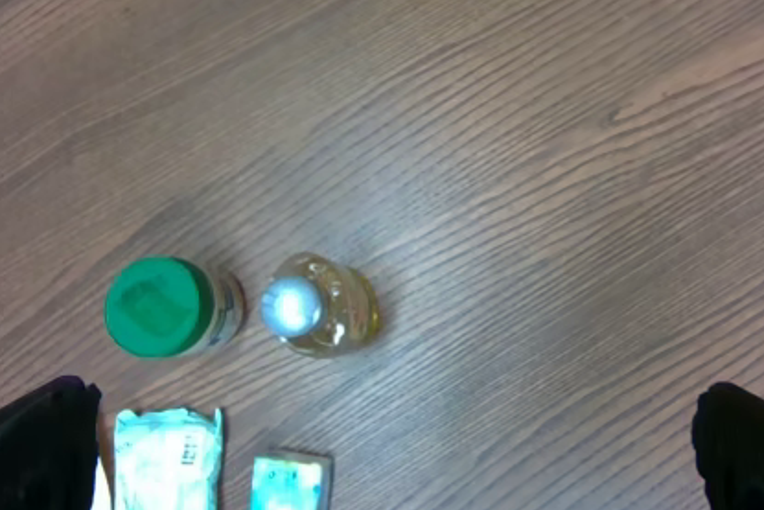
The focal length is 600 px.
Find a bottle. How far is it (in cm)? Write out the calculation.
Position in the image: (172, 306)
Endpoints: (105, 306), (242, 306)
Apparent span = 242 - 105 = 137 px
Physical span ~ 9.3 cm
Depth = focal length * physical span / apparent span = 600 * 9.3 / 137 = 40.7 cm
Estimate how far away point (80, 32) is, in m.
0.528
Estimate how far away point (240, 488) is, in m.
0.441
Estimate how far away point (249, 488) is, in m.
0.440
